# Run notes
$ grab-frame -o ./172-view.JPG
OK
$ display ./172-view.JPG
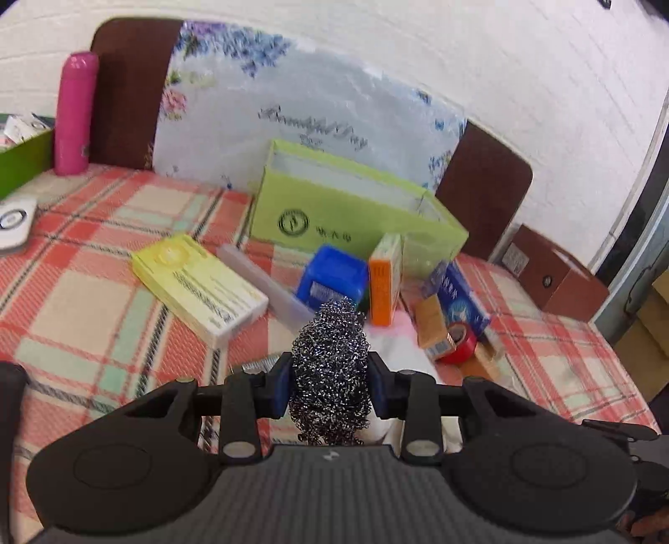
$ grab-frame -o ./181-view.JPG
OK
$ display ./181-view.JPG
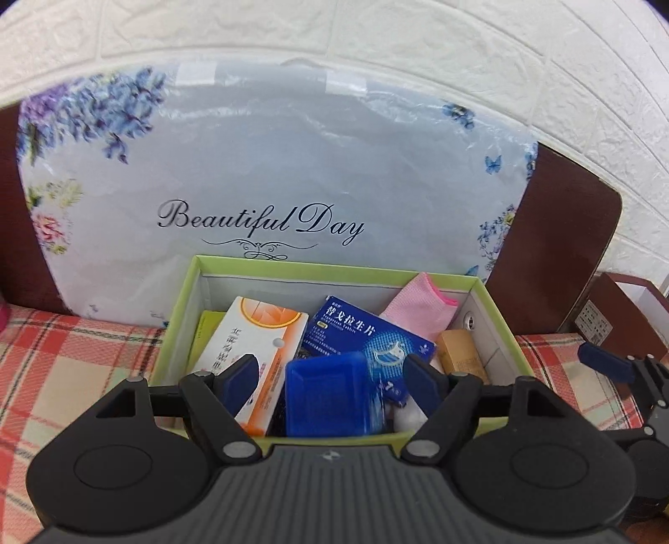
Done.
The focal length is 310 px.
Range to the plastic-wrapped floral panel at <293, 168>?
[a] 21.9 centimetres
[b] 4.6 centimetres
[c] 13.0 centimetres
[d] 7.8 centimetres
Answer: a
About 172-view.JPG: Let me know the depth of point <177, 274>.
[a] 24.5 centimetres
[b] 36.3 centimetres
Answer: a
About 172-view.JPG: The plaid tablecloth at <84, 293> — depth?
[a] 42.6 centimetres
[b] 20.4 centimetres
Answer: b
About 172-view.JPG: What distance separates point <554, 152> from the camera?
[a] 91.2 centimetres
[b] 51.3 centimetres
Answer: b
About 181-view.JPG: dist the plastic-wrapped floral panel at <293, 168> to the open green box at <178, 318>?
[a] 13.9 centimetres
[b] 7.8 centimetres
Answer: a
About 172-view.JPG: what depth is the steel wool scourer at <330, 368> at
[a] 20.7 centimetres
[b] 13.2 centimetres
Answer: b
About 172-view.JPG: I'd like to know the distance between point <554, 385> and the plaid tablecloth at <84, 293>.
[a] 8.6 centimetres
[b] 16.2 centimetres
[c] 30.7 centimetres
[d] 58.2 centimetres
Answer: d
